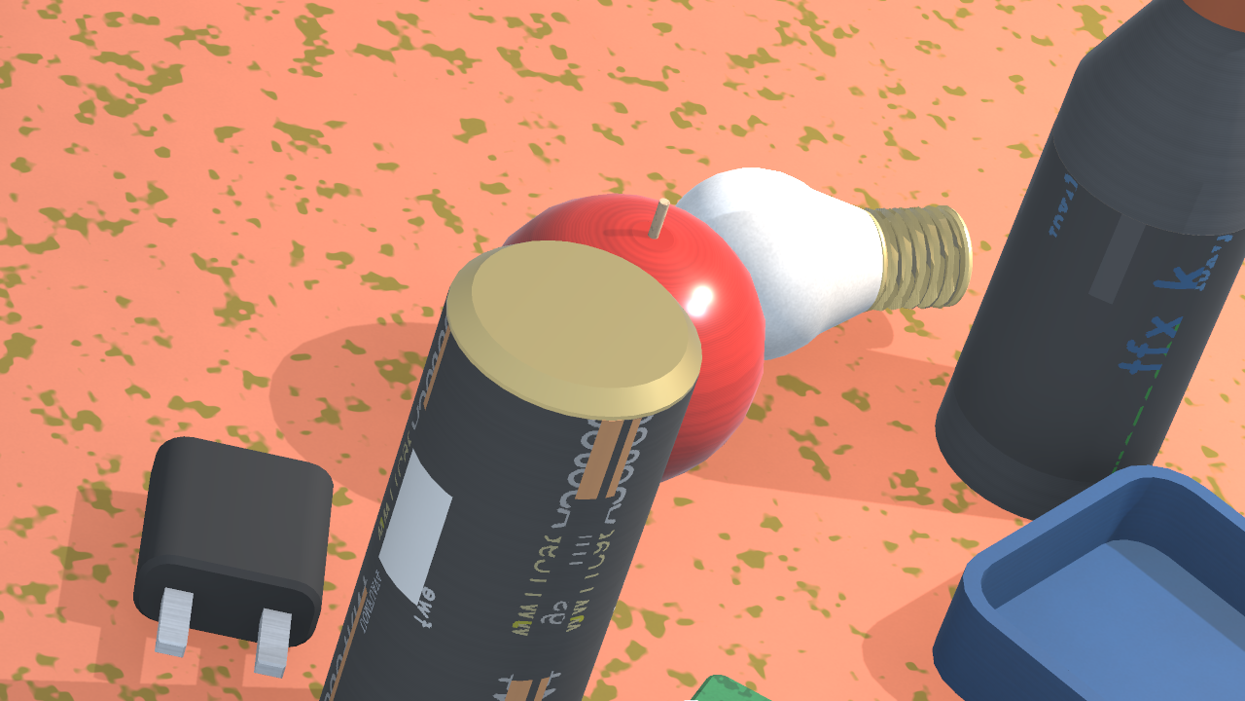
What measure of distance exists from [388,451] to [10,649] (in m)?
0.121

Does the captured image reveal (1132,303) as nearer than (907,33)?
Yes

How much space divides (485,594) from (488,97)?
28.9cm

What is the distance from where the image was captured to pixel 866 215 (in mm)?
1207

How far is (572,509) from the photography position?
0.987 meters

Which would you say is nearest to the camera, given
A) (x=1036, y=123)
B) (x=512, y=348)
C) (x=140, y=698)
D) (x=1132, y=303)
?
(x=512, y=348)

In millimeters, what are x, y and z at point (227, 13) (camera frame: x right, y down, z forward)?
(-101, -86, 1265)

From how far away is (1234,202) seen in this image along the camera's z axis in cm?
113.6

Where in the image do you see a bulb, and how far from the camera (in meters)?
(831, 252), 1.188 meters

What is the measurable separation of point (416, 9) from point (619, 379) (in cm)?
33.1

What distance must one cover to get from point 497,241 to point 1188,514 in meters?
0.183

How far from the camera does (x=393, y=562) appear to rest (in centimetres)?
101.2

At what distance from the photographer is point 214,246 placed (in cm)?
119.1

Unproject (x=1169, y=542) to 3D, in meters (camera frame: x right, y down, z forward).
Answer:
(0.132, 0.046, 1.190)

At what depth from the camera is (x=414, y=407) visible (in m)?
1.002

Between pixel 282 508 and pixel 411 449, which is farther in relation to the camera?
pixel 282 508

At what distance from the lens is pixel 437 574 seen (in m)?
1.003

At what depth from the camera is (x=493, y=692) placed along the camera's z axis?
1.018 m
